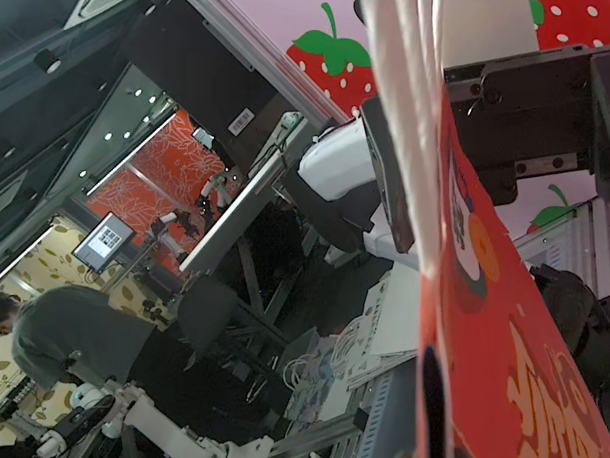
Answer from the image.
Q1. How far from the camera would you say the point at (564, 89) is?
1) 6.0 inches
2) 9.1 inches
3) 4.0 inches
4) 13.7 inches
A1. 2) 9.1 inches

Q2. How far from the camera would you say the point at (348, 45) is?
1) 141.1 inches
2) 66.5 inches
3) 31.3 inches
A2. 3) 31.3 inches

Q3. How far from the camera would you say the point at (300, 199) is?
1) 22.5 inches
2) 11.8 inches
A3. 1) 22.5 inches

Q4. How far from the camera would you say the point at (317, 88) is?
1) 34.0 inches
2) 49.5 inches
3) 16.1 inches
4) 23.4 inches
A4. 1) 34.0 inches

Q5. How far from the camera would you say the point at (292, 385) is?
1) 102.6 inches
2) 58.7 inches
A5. 2) 58.7 inches

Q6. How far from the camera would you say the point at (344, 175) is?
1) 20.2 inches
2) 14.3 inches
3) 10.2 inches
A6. 1) 20.2 inches

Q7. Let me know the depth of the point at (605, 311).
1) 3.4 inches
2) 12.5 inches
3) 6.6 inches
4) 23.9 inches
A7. 4) 23.9 inches

